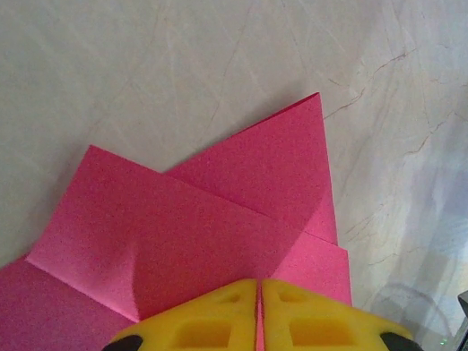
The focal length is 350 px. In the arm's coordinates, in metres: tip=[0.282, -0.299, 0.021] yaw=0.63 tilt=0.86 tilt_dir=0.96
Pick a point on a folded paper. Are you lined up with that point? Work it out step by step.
Folded paper: pixel (198, 209)
Going straight down, the gripper lands at: (246, 291)
Offset right in the image ~ -0.018 m
Offset up in the image ~ 0.029 m
Image right, in the arm's axes = (cos(yaw), sin(yaw)) = (cos(0.63), sin(0.63)) = (0.808, 0.589)
Image up, in the arm's axes = (-sin(yaw), cos(yaw)) = (-0.589, 0.808)
Move = offset right * image right + offset up * image up = -0.018 * (0.808, 0.589) + 0.029 * (-0.589, 0.808) = (-0.032, 0.013) m
New position = tip + move = (0.282, -0.299) + (-0.032, 0.013) = (0.250, -0.286) m
Distance to move = sqrt((-0.032)**2 + 0.013**2) = 0.035 m
Lined up (within 0.02 m)? 0.035 >= 0.02, so no
